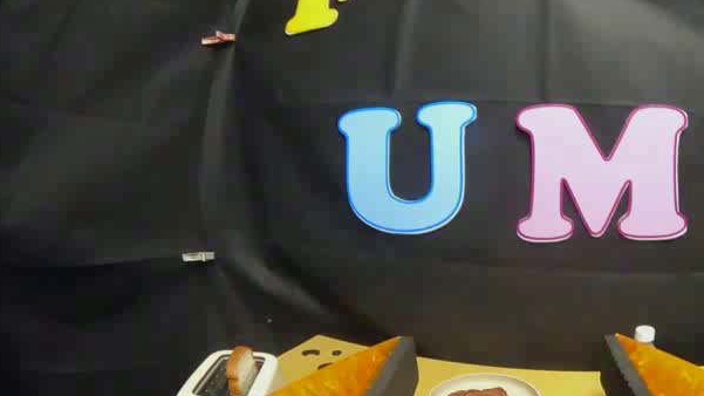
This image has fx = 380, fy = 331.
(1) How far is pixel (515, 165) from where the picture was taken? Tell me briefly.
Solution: Approximately 0.710 metres.
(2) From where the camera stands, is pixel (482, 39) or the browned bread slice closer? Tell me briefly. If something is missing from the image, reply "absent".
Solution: Pretty sure it's the browned bread slice.
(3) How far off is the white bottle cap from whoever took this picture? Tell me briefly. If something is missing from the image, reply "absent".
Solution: The white bottle cap sits about 0.387 metres away.
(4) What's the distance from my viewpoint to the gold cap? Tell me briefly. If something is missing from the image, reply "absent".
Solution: absent
